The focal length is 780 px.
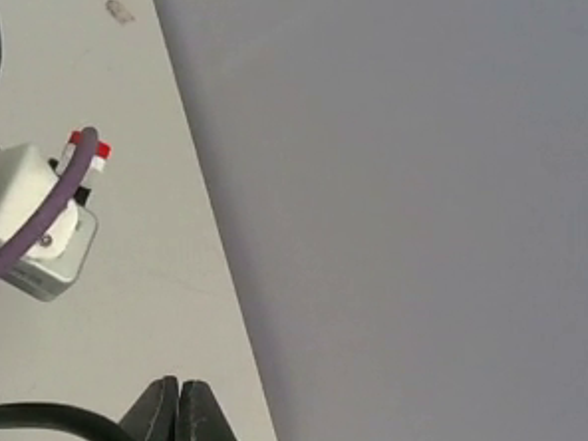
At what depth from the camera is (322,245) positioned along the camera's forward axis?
2.356 feet

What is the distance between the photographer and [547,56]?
23.14 inches

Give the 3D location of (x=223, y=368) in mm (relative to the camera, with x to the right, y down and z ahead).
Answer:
(-68, 141, 729)

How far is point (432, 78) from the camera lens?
0.645 meters

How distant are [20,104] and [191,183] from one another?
7.40 inches

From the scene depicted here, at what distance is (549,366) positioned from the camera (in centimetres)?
59.0

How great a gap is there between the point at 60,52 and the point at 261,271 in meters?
0.277

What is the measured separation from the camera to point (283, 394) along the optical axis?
0.752 meters

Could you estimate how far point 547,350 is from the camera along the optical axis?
591 millimetres

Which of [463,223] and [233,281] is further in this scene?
[233,281]

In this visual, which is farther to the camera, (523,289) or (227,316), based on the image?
(227,316)

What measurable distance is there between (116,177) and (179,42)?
187 mm

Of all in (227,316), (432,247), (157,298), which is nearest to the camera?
(432,247)

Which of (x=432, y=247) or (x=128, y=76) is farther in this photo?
(x=128, y=76)

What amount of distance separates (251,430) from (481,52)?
0.386 meters

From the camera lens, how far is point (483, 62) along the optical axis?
61.7 cm

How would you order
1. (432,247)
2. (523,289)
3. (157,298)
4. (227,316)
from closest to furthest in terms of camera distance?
(523,289), (432,247), (157,298), (227,316)

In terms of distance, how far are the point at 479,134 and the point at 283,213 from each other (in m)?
0.204

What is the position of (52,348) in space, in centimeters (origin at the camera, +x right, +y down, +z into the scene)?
(-19.4, 10.3, 60.4)

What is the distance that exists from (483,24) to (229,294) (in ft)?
1.093

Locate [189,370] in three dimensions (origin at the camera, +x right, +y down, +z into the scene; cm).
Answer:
(-9.6, 13.7, 69.8)

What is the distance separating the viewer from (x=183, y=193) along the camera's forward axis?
30.24 inches

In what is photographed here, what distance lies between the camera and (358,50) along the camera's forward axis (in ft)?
2.254
